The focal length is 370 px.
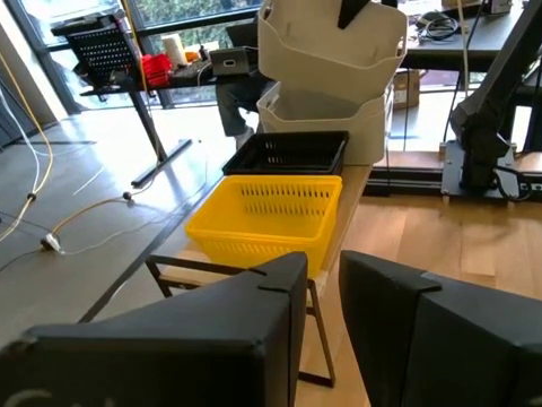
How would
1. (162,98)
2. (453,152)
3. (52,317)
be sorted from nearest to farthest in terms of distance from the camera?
1. (453,152)
2. (52,317)
3. (162,98)

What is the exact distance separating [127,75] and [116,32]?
0.246 metres

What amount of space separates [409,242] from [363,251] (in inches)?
3.17

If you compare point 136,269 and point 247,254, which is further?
point 136,269

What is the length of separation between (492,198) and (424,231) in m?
0.141

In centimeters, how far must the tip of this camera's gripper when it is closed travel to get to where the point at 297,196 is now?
33.5

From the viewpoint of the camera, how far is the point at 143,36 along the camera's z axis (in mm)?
3493

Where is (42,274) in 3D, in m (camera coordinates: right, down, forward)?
(-1.398, 0.434, 2.298)

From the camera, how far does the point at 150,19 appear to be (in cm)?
354.5

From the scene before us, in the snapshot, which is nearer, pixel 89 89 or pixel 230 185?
pixel 230 185

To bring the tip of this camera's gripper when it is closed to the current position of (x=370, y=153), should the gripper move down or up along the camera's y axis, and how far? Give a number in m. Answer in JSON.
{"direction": "up", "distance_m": 0.094}

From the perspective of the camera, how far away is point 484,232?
59.1 cm

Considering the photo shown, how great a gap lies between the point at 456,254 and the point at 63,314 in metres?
2.011

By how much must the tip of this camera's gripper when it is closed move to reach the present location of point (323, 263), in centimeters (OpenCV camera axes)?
(4.1, 4.6, 28.6)

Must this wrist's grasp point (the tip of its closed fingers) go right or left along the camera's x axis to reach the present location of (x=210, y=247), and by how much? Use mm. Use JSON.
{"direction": "left", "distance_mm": 80}

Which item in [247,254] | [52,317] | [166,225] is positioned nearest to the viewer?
[247,254]

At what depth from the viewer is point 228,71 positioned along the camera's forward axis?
86.03 inches

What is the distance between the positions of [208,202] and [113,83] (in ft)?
7.490

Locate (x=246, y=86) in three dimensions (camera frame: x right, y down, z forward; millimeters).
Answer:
(-151, -740, 2336)

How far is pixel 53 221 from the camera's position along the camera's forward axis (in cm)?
284.6

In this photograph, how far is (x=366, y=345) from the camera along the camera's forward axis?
0.262 ft

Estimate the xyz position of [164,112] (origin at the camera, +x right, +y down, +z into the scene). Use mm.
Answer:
(-1218, -1041, 4266)

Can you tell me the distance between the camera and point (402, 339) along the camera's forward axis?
64mm

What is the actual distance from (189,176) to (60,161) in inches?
68.72

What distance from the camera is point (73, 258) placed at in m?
2.368

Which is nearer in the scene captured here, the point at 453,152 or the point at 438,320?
the point at 438,320

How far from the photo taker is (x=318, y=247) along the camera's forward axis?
0.353 meters
